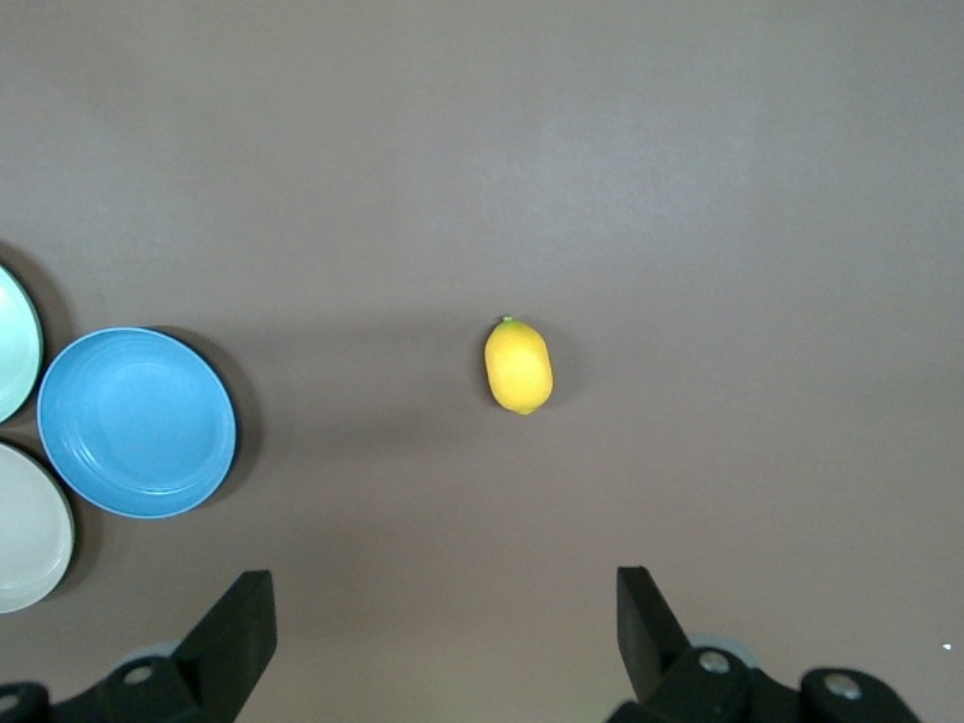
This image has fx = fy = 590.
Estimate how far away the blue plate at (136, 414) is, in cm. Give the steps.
Physical size ≈ 19.7 cm
Opposite edges: (38, 422), (235, 422)
Size in the image = 235 - 38 = 197 px
Distance from the camera = focal length · physical size / size in the image = 590 · 19.7 / 197 = 59.0 cm
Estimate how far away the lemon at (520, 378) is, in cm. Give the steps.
Physical size ≈ 9.1 cm
Opposite edges: (510, 317), (526, 414)
Size in the image = √((526 - 510)² + (414 - 317)²) = 98 px
Distance from the camera = focal length · physical size / size in the image = 590 · 9.1 / 98 = 54.8 cm
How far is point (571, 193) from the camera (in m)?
0.545
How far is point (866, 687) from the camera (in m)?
0.094
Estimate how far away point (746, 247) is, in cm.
55.0
